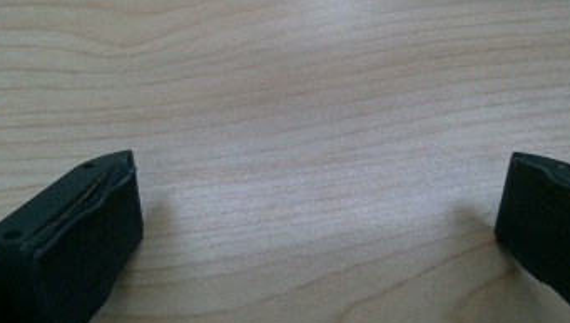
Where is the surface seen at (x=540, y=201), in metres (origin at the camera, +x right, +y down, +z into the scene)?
(0.051, 0.008, 0.073)

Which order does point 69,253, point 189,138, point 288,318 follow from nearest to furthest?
point 69,253
point 288,318
point 189,138

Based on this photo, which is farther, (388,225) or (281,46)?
(281,46)

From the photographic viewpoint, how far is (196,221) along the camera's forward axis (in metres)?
0.100

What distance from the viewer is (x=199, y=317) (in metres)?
0.090

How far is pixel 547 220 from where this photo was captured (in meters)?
0.072

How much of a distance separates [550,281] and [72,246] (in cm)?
9.1

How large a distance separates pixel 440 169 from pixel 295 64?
0.057m

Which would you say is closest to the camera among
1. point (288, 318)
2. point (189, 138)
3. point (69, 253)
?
point (69, 253)

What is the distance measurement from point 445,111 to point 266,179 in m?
0.060

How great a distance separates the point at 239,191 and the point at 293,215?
1.7 centimetres

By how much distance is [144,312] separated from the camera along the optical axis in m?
0.091

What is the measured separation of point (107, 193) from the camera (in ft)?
0.232

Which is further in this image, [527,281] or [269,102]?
[269,102]

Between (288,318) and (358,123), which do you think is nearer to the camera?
(288,318)

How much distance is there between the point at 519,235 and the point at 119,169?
88 millimetres

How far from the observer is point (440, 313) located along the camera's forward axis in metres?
0.090

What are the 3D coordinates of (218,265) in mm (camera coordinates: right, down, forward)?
(-18, 27, 95)

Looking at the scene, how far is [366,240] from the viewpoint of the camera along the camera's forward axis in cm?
9.8

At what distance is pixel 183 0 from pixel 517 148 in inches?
4.84

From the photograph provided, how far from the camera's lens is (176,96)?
0.116 m

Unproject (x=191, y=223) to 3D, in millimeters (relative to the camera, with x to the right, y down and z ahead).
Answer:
(-26, 17, 100)

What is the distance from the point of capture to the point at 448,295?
92 mm
